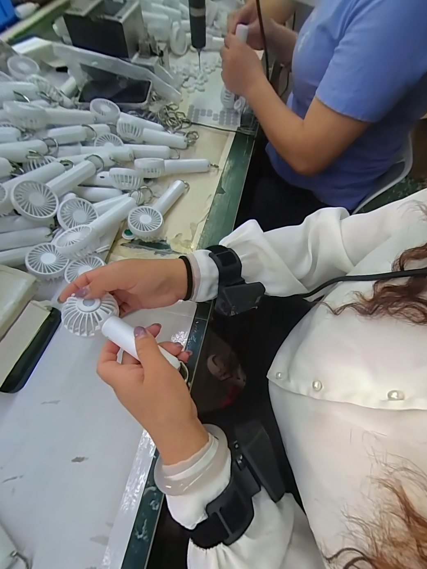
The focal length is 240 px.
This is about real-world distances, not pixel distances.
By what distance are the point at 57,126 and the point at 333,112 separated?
19.30 inches

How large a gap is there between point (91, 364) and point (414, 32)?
2.083ft

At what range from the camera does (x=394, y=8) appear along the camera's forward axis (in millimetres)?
308

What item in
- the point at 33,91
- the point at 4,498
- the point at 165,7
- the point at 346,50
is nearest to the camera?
the point at 4,498

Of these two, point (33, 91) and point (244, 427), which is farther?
point (33, 91)

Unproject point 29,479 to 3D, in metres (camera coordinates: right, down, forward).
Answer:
(-0.208, 0.221, 0.270)

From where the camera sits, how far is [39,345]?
32.6cm

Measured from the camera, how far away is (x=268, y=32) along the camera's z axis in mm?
546

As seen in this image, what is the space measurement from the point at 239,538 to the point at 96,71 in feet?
2.69

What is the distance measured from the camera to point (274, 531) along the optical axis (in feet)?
0.67

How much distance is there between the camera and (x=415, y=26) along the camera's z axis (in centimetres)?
32.2

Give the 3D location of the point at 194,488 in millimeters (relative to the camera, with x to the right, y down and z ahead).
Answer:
(-16, 168, 196)

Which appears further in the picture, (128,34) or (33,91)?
(128,34)

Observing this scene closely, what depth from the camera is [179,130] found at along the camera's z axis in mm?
570

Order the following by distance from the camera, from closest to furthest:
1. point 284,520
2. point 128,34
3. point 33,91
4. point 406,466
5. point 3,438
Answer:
point 406,466 → point 284,520 → point 3,438 → point 33,91 → point 128,34

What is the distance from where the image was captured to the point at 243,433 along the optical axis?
0.775ft

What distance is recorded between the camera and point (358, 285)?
0.24 metres

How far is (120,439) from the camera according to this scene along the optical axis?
11.63 inches

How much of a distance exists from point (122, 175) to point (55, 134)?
153 mm

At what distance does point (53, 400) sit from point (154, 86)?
650 millimetres

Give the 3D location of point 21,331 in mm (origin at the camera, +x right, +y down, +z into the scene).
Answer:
(-255, 63, 318)

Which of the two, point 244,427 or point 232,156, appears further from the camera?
point 232,156

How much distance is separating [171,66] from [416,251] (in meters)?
0.80
